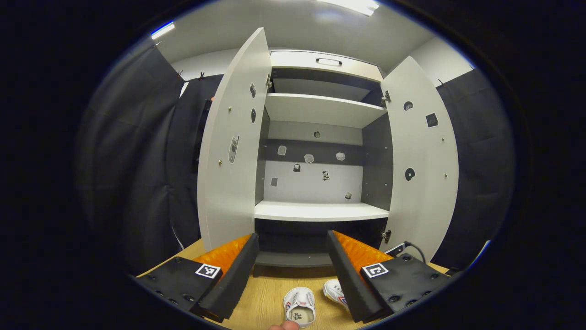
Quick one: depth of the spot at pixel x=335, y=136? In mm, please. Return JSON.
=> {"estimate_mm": 665}
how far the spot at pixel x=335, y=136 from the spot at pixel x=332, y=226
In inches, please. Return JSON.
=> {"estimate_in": 19}
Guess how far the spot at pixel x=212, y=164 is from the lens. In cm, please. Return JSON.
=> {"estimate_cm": 18}
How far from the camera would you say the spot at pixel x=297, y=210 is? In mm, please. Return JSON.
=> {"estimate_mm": 501}
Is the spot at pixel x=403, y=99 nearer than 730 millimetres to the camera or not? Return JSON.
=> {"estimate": true}
